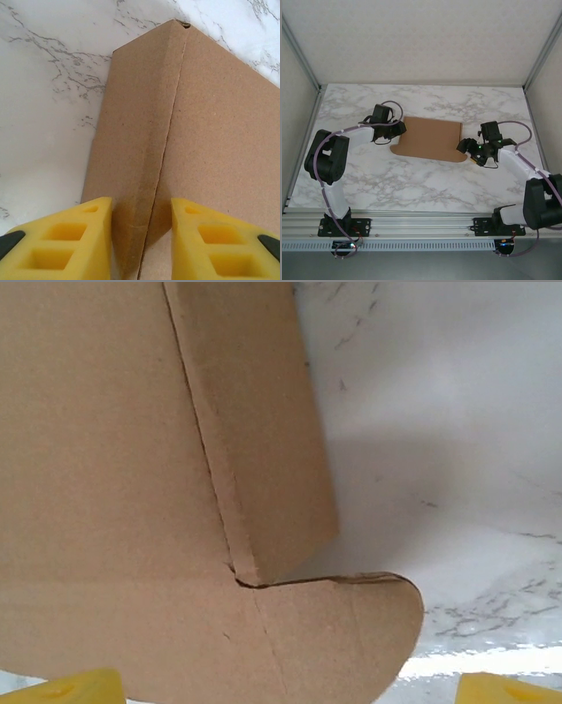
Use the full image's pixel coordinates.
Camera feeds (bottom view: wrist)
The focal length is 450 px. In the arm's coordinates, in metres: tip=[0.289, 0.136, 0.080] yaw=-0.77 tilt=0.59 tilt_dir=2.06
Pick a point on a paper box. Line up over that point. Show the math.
Paper box: at (70, 435)
Where the gripper would land: (341, 644)
Error right in the image ≈ -0.089 m
Error up in the image ≈ 0.049 m
Image right, in the arm's axes = (cos(yaw), sin(yaw)) = (cos(-0.77), sin(-0.77)) = (0.718, -0.696)
Image up, in the arm's axes = (-sin(yaw), cos(yaw)) = (0.696, 0.718)
Move = error right × image right + error up × image up = -0.089 × (0.718, -0.696) + 0.049 × (0.696, 0.718) = (-0.030, 0.097) m
Goal = tip + move = (0.289, 0.136) + (-0.030, 0.097) = (0.259, 0.233) m
Distance to move = √((-0.030)² + 0.097²) = 0.102 m
Lined up before moving (within 0.02 m)? 0.102 ≥ 0.02, so no
